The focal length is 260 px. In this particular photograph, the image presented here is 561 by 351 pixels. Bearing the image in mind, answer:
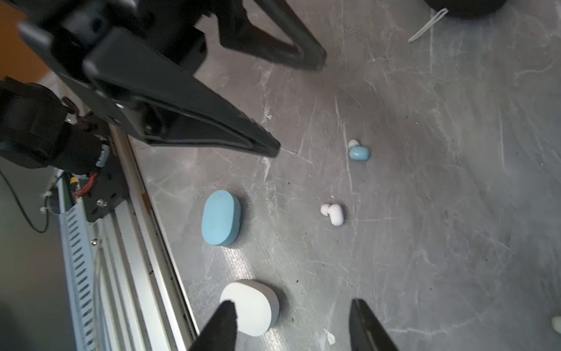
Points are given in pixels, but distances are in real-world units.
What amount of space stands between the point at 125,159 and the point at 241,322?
298 millimetres

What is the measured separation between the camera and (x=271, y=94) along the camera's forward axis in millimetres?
370

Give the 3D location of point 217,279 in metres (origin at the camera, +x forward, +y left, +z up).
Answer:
(0.314, 0.072, -0.111)

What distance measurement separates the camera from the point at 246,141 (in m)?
0.128

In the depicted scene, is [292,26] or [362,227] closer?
[292,26]

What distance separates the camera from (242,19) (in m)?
0.162

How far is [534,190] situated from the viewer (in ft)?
0.765

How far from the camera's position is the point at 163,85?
0.107 meters

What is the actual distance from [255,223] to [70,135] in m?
0.294

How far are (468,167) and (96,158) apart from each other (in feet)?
1.632

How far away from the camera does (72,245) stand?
0.407 meters

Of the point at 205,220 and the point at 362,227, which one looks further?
the point at 205,220

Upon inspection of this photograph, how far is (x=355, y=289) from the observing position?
261 millimetres

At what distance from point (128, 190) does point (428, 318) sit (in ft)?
1.334

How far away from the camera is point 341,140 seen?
1.025 ft

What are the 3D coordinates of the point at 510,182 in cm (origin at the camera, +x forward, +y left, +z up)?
(24.1, -21.8, -0.6)

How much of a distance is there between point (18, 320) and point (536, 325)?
0.605m

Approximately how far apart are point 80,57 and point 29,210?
497 mm

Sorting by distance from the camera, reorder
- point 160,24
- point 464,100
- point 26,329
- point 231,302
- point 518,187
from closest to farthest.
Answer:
point 231,302 → point 160,24 → point 518,187 → point 464,100 → point 26,329

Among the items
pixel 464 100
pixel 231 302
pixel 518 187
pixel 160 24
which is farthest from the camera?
pixel 464 100

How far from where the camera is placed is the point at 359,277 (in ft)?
0.863

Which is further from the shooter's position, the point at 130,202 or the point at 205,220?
the point at 130,202

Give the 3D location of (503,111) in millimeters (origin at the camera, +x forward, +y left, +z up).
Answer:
(261, -233, 63)
